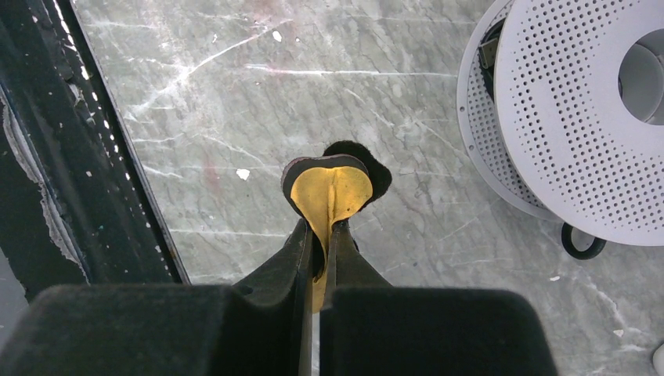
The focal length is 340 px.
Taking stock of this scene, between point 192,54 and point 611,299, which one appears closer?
point 192,54

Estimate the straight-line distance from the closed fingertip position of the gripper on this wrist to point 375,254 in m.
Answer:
0.13

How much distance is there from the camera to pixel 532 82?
193 millimetres

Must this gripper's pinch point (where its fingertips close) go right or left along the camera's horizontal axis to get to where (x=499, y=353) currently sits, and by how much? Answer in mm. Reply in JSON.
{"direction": "right", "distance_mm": 20}

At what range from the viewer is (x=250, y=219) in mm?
267

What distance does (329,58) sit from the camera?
255 millimetres

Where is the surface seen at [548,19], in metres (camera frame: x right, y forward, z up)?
(0.118, 0.189, 0.094)

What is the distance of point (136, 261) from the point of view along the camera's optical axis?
268mm

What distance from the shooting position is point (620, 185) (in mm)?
200

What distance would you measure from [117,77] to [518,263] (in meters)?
0.34

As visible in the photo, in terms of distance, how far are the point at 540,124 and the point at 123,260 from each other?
1.024ft

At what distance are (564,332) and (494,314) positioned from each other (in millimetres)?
323

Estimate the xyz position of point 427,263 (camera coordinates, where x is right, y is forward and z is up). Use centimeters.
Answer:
(7.1, 27.2, -6.2)

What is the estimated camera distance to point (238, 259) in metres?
0.27

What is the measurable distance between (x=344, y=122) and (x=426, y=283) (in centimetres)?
14.4

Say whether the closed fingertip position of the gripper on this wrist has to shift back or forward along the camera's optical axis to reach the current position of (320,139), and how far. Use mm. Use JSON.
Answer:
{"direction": "forward", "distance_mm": 112}

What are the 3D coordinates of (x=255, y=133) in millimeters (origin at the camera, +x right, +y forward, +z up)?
(-63, 260, 40)

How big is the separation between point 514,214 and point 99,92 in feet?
1.10

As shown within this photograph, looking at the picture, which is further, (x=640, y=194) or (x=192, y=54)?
(x=192, y=54)

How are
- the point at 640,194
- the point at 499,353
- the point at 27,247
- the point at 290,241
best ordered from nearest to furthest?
the point at 499,353 → the point at 290,241 → the point at 640,194 → the point at 27,247

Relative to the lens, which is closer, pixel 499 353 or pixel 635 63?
pixel 499 353

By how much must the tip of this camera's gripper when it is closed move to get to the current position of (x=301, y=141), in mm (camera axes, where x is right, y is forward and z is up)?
(-22, 112, 53)

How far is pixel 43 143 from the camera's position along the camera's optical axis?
25.8cm

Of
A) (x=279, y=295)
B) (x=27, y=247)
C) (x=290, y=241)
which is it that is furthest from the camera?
(x=27, y=247)

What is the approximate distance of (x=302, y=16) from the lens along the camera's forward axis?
0.825 feet

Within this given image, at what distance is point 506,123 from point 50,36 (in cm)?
32.5

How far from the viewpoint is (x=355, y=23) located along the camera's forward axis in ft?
0.83
